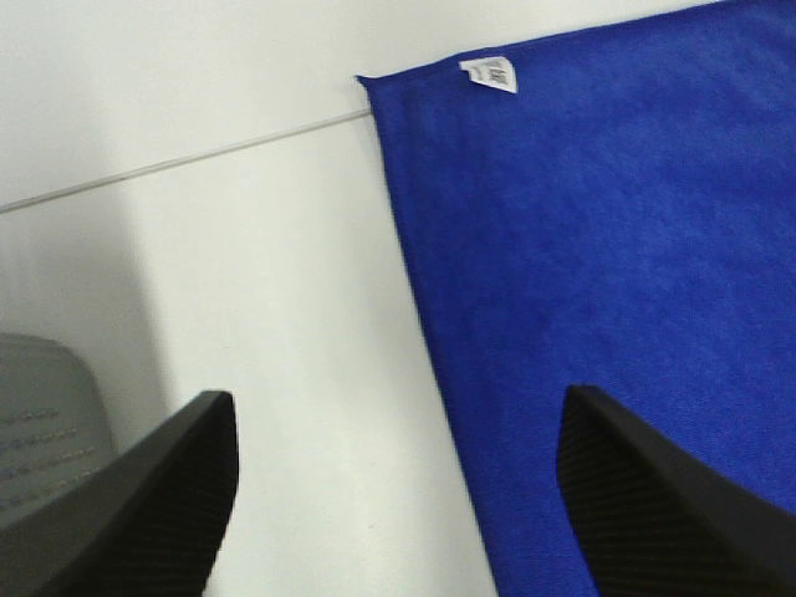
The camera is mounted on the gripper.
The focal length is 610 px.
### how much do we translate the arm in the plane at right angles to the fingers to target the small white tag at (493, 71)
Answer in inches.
2.3 inches to the right, 2.1 inches up

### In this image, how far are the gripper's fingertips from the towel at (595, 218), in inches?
around 9.8 inches

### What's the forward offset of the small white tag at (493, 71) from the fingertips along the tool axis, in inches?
around 10.3 inches

